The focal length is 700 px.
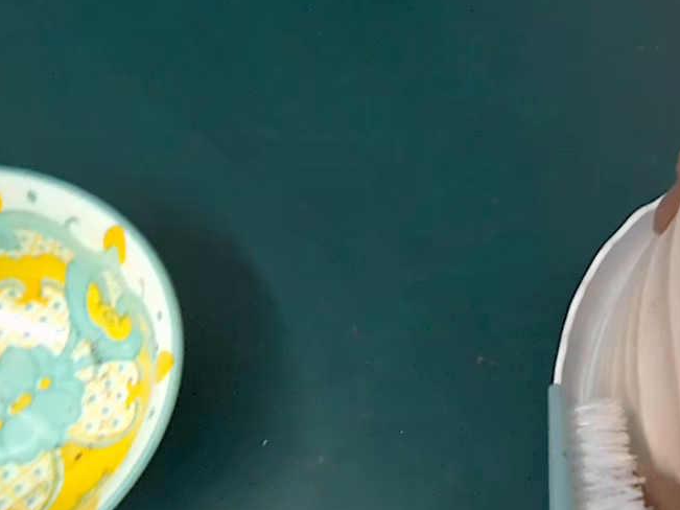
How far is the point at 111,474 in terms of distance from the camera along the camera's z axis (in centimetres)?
24.2

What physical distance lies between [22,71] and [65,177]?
53 mm

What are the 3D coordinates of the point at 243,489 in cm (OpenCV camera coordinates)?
(-3.2, 8.2, 27.8)

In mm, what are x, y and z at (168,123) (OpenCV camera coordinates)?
(-67, -52, 345)

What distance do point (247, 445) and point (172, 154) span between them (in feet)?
0.408

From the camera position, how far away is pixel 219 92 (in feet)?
1.150

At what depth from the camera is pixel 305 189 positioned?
12.90 inches

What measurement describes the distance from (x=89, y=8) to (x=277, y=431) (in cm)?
20.4

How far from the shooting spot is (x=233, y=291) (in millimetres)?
311

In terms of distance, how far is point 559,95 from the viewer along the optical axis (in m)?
0.344

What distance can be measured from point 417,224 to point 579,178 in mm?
81

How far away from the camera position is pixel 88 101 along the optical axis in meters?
0.351

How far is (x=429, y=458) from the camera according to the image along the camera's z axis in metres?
0.277

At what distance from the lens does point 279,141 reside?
0.338 meters

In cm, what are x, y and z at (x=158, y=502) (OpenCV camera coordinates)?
(-6.1, 8.5, 27.9)

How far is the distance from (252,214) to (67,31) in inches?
4.62

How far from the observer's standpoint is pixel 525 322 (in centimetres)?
29.6
